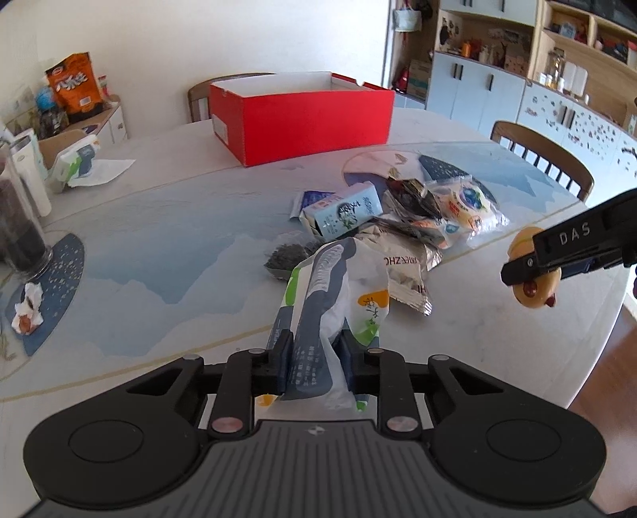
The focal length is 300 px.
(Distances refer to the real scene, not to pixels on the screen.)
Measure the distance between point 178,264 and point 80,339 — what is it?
0.12m

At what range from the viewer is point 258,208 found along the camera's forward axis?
0.34 m

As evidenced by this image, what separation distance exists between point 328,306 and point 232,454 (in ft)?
0.28

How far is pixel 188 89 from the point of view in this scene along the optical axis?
3.341 ft

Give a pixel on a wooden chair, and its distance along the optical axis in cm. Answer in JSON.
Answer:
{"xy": [546, 155], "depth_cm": 76.5}

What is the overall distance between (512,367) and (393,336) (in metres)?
0.11

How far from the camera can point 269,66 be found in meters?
1.10

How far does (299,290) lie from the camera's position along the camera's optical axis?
139mm

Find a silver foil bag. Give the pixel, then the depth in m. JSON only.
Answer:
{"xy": [402, 271], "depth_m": 0.230}

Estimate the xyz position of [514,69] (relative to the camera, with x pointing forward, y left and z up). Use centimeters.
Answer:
(160.7, -162.9, 159.4)

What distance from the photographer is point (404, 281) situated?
22.8 cm

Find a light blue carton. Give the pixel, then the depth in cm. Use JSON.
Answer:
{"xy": [342, 211], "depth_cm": 27.7}

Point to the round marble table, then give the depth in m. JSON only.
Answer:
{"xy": [159, 223], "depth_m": 0.314}

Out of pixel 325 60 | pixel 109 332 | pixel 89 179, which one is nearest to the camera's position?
pixel 109 332

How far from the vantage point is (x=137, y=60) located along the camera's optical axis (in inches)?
32.35

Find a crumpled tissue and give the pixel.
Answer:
(28, 311)

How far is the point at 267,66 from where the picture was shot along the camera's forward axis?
109.9cm

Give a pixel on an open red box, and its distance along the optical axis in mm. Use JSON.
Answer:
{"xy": [303, 120], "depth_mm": 407}

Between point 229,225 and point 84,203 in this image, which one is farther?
point 84,203

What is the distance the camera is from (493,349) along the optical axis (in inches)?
8.18

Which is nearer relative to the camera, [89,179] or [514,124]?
[89,179]

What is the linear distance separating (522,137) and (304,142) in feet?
2.97

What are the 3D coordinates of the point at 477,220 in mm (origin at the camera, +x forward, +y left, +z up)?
(300, -185, 51)
